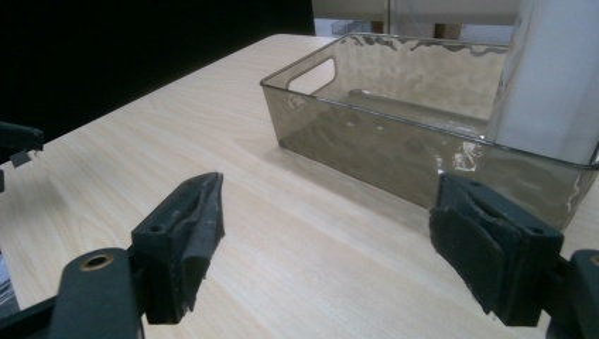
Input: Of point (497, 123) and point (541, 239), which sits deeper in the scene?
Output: point (497, 123)
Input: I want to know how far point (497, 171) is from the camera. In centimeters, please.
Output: 18 cm
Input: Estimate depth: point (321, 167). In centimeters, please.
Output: 31 cm
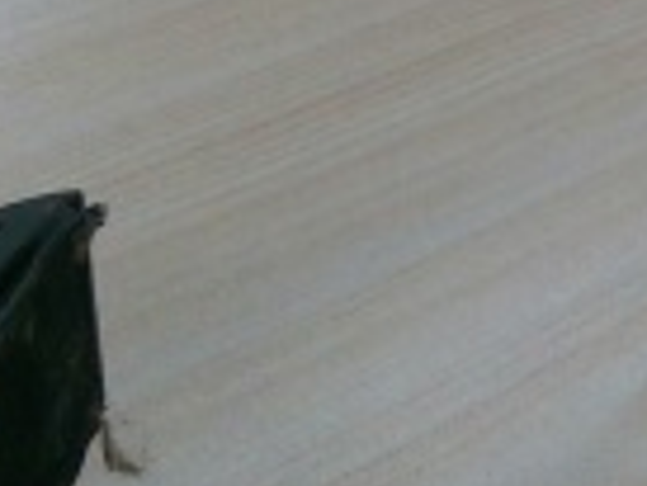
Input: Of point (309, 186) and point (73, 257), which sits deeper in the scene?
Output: point (309, 186)
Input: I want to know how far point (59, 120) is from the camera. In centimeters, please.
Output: 20 cm
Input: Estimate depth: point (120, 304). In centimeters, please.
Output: 17 cm
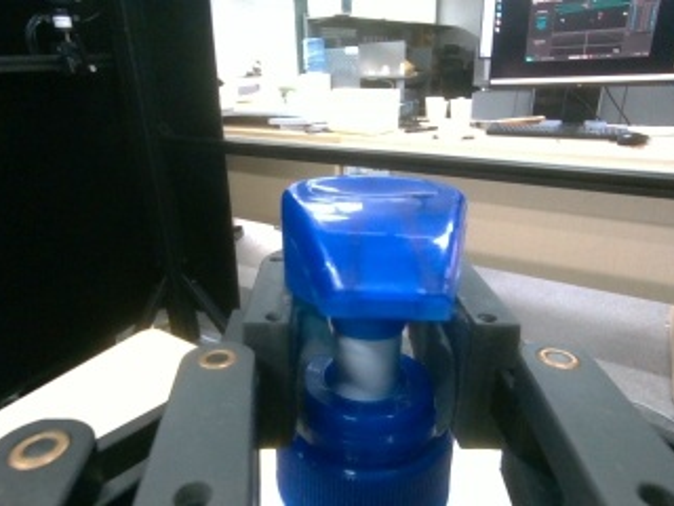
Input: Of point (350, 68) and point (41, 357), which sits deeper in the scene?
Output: point (350, 68)
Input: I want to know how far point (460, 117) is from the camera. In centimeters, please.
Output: 176 cm
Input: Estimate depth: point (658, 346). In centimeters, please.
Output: 168 cm
